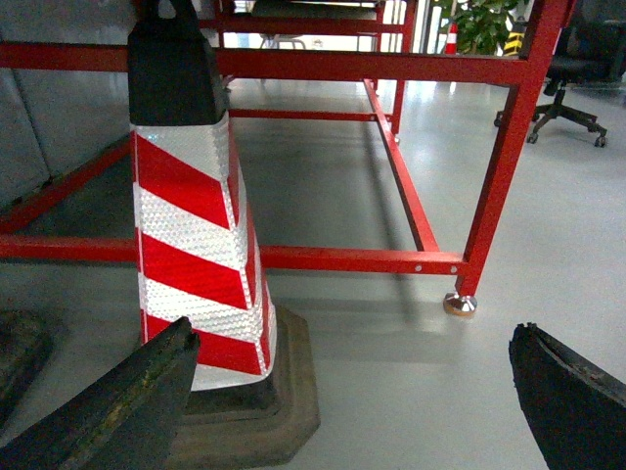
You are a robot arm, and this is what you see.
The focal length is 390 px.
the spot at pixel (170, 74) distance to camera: 436mm.
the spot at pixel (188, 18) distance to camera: 425mm.
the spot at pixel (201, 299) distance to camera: 550mm.
